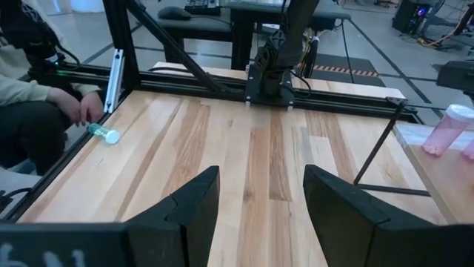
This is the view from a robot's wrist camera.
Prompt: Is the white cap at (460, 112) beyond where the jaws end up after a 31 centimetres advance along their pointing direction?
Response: no

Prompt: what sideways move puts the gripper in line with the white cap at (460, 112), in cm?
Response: right by 23.1

